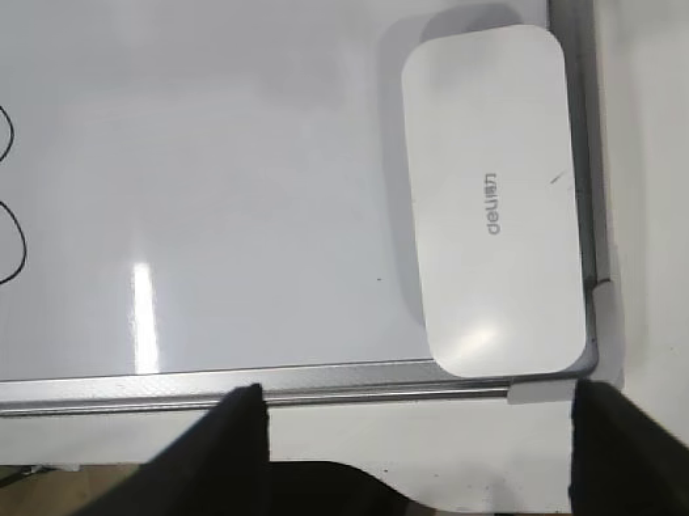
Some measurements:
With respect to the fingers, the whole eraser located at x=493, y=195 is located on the right.
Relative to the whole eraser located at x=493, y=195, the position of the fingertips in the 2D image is lower.
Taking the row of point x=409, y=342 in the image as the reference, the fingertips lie below it.
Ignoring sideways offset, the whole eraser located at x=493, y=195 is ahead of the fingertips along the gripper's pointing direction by 14.1 cm.
